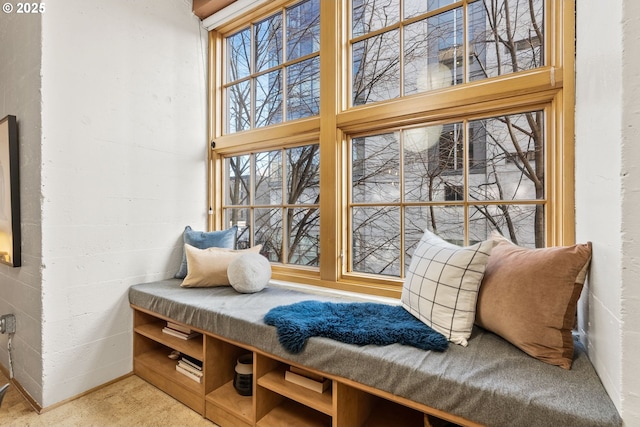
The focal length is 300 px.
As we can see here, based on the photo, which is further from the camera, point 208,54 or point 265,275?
point 208,54

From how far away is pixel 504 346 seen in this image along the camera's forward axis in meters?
1.06

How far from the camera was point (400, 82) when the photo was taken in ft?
5.59

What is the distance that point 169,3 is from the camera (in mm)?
2232

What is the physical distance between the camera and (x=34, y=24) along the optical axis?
5.52 feet

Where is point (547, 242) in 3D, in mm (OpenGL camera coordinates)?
(1014, -129, -1348)

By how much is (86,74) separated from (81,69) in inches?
1.2

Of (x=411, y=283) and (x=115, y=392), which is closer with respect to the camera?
(x=411, y=283)

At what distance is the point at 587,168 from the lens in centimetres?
105

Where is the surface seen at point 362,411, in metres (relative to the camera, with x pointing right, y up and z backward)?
(0.18, -0.83, -1.26)

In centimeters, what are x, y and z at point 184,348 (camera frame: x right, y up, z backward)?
(-76, -76, -170)

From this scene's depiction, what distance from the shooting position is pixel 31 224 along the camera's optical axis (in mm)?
1701

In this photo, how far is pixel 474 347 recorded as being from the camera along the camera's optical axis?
1061 millimetres

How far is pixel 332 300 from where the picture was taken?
1654 mm

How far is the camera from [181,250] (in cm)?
229

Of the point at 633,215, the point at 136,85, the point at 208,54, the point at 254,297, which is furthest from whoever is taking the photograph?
the point at 208,54

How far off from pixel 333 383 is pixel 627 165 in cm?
110

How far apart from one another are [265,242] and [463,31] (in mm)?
1765

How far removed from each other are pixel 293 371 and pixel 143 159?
5.56 feet

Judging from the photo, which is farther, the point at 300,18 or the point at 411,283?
the point at 300,18

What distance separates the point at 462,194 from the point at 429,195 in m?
0.16

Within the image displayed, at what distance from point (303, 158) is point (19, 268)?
6.10 feet

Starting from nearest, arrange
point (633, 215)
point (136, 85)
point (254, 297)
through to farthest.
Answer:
1. point (633, 215)
2. point (254, 297)
3. point (136, 85)
